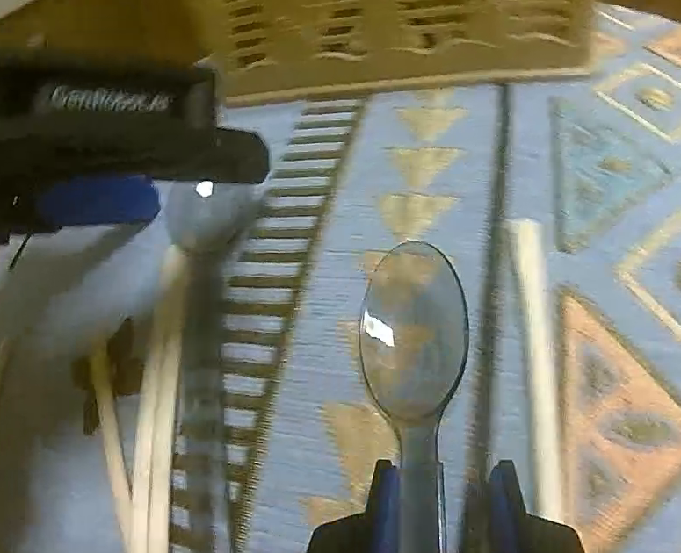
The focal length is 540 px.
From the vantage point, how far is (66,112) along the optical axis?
9.9 cm

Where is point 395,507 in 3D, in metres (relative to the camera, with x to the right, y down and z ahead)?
(0.011, 0.048, 0.105)

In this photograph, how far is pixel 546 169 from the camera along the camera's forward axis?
0.183 m

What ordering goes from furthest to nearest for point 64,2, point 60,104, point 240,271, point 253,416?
point 64,2 > point 240,271 > point 253,416 > point 60,104

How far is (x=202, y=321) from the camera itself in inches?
7.08

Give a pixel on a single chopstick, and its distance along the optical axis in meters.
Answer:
(531, 343), 0.142 meters

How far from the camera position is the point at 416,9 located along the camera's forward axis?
20.5 cm

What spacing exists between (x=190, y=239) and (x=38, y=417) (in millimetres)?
89

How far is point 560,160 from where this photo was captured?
0.607ft

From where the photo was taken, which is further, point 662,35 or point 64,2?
point 64,2

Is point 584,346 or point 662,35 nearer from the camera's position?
point 584,346

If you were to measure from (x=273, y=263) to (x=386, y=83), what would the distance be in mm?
104

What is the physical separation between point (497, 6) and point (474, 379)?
0.153 metres

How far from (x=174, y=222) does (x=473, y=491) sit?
15.3 cm

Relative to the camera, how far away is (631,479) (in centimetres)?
11.1

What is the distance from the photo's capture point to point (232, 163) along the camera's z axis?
17.6cm

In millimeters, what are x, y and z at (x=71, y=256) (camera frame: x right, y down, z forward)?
(-125, -13, 228)

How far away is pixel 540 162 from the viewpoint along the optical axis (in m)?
0.186
